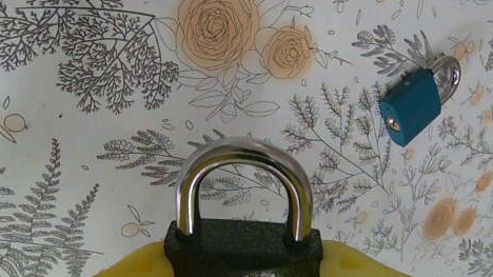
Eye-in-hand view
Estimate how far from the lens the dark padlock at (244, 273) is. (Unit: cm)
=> 8.0cm.
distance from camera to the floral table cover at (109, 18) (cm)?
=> 16.0cm.
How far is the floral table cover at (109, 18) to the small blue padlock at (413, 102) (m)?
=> 0.180m.
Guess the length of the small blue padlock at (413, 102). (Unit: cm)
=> 6.3cm.
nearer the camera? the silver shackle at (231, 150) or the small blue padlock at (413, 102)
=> The silver shackle.
